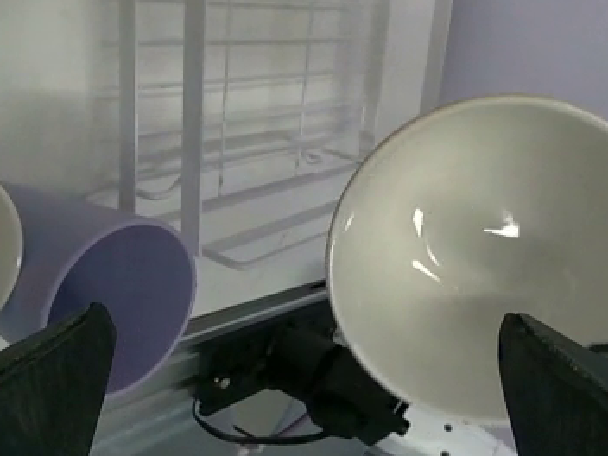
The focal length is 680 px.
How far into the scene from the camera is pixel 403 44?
2.279 ft

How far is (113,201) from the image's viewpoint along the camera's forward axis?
0.450 m

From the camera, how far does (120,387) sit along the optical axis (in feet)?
1.052

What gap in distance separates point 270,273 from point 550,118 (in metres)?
0.427

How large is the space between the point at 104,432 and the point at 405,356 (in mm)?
334

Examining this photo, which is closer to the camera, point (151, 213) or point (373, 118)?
point (151, 213)

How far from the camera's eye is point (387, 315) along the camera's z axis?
0.807 ft

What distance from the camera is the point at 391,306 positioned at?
0.812 feet

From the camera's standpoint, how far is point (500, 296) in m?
0.253

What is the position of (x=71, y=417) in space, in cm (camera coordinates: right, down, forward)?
(-4.4, 3.6, 12.8)

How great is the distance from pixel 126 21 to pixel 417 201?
256 millimetres

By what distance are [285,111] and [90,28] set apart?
0.666ft

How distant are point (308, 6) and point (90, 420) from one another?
0.472 meters

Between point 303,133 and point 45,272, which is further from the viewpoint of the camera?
point 303,133

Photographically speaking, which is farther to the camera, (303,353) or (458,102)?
(303,353)

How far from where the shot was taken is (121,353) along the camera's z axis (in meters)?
0.335

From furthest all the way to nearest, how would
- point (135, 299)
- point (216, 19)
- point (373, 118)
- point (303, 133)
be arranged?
1. point (373, 118)
2. point (303, 133)
3. point (216, 19)
4. point (135, 299)

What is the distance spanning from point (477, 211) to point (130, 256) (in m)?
0.184

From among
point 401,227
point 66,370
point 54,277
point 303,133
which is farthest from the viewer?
point 303,133

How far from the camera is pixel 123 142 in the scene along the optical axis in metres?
0.438

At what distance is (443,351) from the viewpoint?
24.6 cm

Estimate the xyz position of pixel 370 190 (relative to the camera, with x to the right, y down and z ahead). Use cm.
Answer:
(2.3, -1.3, 23.6)

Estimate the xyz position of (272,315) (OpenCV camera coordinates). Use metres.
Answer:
(-0.029, 0.081, 0.625)
